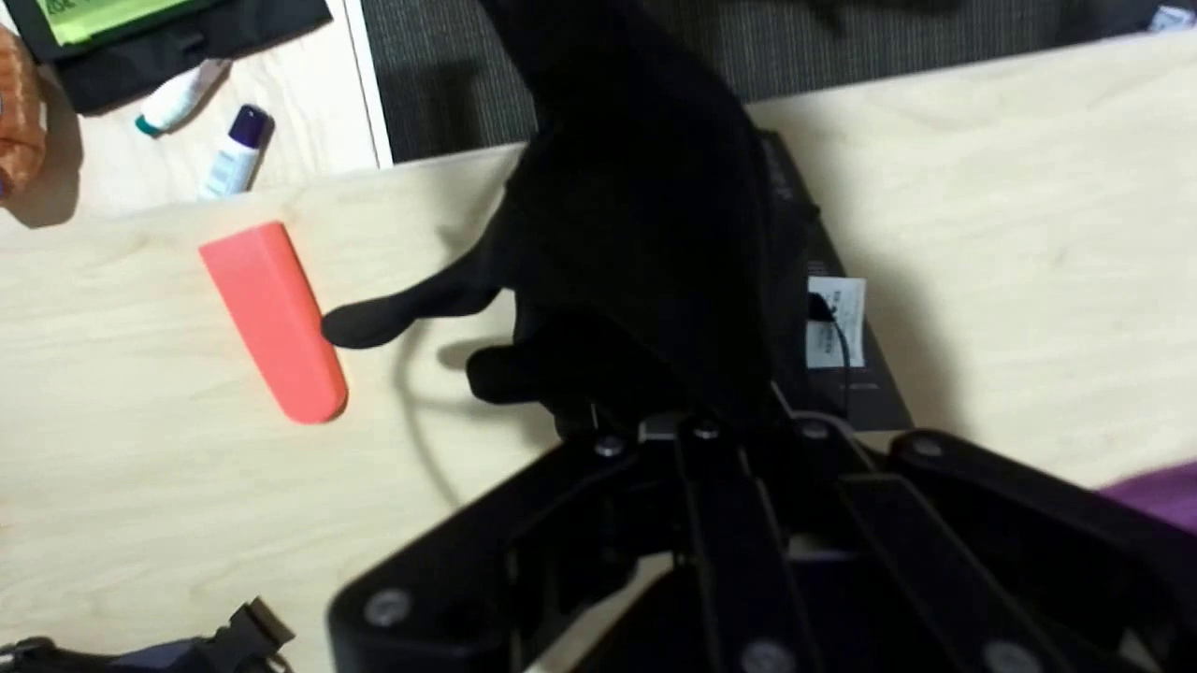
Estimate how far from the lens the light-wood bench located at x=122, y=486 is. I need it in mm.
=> 406 mm from the camera.
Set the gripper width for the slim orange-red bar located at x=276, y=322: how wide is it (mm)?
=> It measures about 42 mm.
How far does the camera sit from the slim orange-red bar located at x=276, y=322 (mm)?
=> I'd estimate 354 mm.
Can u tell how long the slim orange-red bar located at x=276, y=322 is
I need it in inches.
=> Probably 4.2 in.
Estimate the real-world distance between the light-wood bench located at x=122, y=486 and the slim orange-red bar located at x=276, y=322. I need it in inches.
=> I get 6.2 in.
